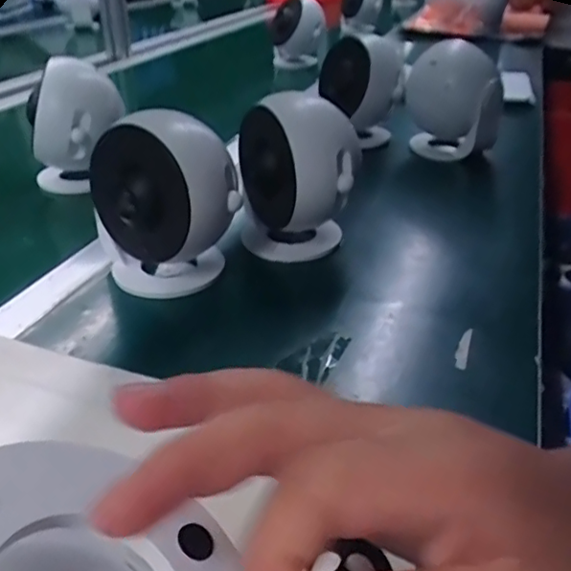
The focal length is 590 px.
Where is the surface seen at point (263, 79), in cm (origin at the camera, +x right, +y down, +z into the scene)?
(-4.5, -43.5, 123.7)

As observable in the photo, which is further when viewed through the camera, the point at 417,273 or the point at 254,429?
the point at 417,273

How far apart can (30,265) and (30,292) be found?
0.209m

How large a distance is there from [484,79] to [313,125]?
281 mm

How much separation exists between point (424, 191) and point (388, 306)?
0.314 meters

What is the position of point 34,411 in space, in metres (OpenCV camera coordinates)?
(-0.153, 0.077, 0.358)

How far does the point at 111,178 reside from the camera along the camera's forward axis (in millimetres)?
428

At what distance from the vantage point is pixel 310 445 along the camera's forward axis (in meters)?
0.134

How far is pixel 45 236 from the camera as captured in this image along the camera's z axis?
2.155 feet

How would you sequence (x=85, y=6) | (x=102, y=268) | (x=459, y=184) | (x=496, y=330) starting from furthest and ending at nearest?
(x=85, y=6)
(x=459, y=184)
(x=102, y=268)
(x=496, y=330)

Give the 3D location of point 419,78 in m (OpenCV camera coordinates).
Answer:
(0.154, -0.239, 0.677)

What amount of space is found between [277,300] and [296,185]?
0.320 ft

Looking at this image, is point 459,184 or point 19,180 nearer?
point 19,180

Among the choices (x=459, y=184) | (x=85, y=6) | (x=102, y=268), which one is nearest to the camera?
(x=102, y=268)

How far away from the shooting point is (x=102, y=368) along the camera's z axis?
383 millimetres

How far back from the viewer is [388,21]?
5.464 feet

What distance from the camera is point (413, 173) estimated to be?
722mm

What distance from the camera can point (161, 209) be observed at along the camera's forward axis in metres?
0.421

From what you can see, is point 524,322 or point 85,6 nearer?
point 524,322

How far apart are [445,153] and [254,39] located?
24.19 inches

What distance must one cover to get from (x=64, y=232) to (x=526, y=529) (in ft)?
2.027

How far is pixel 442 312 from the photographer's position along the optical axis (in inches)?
17.26

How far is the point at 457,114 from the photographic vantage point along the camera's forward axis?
26.60 inches
